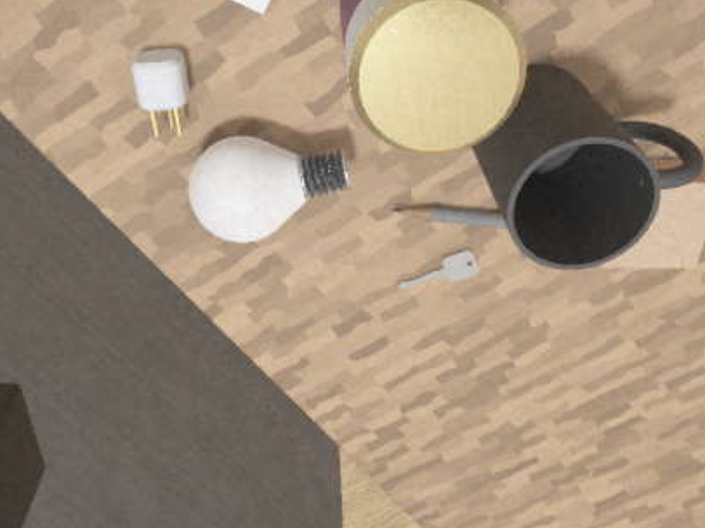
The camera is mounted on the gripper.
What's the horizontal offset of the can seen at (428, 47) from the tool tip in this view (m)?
0.032 m to the right
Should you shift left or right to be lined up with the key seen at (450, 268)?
right
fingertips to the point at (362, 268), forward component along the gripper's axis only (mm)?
317 mm
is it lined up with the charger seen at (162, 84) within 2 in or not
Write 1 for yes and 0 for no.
0
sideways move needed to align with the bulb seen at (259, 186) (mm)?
44 mm to the left
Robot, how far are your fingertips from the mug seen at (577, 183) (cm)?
33.9 cm
